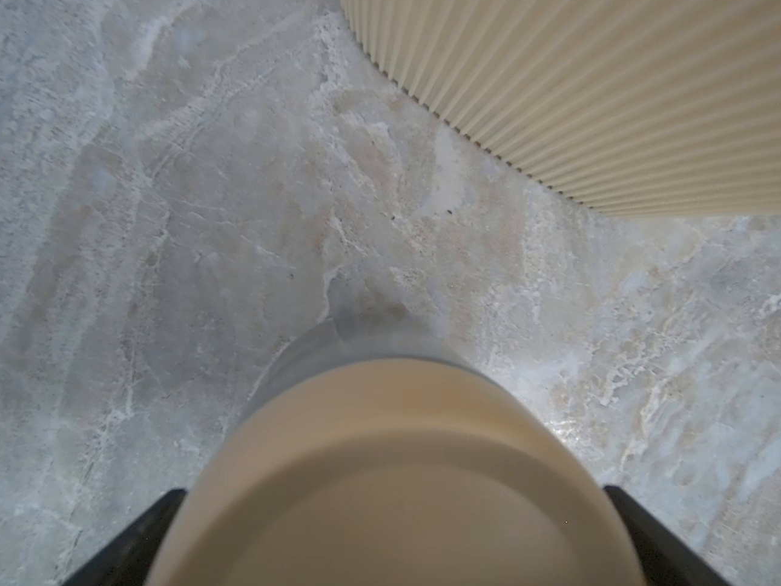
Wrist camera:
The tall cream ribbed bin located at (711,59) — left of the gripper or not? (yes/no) No.
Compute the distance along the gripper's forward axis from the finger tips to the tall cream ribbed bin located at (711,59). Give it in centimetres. About 2.2 centimetres.
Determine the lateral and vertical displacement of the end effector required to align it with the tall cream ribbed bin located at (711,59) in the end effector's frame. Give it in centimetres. Right by 5.9 centimetres; up by 8.7 centimetres.
